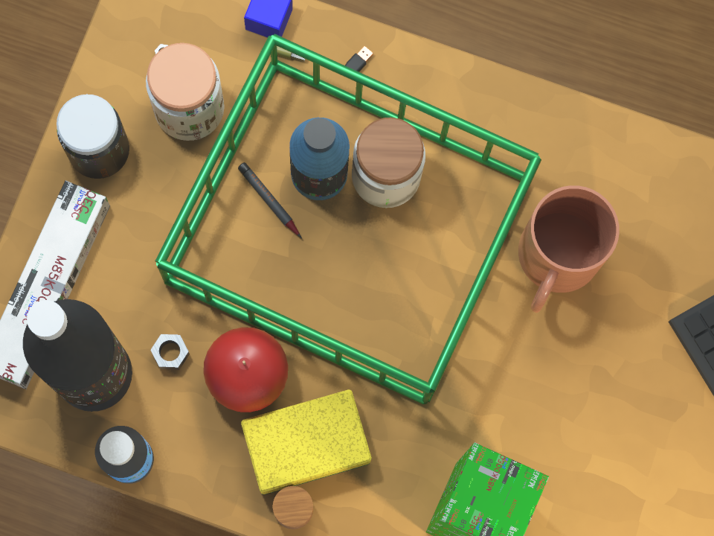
Can you tell if the cylinder seen at (293, 507) is more than 70 centimetres away from the camera? Yes or no?
yes
How far does the camera sit from pixel (70, 118)? Tell me briefly.
160 centimetres from the camera.
is the camera less than 100 centimetres away from the jar seen at (185, 91)
Yes or no?
no
Is the camera more than 600 centimetres away from pixel (59, 60)? Yes or no?
no
In this picture, how far from the camera is the sponge seen at (306, 441)? Tell me briefly.
161 centimetres.
